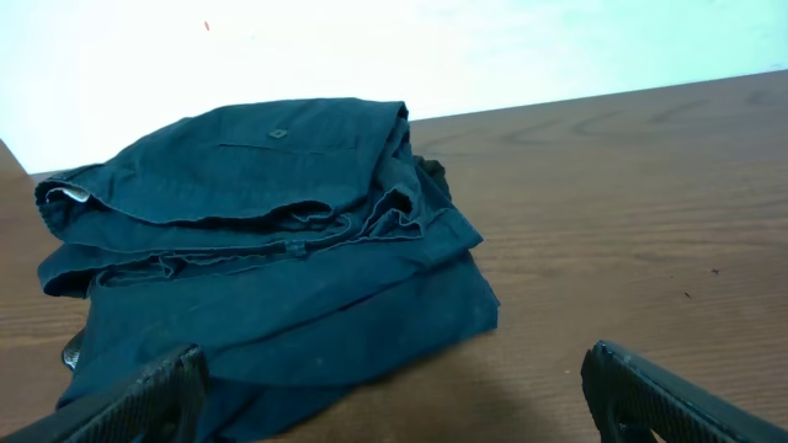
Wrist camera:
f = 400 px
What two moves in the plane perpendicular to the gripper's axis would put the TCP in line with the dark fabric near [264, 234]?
Left 8.1cm, down 4.3cm
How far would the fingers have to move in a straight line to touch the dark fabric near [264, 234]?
Roughly 17.3cm
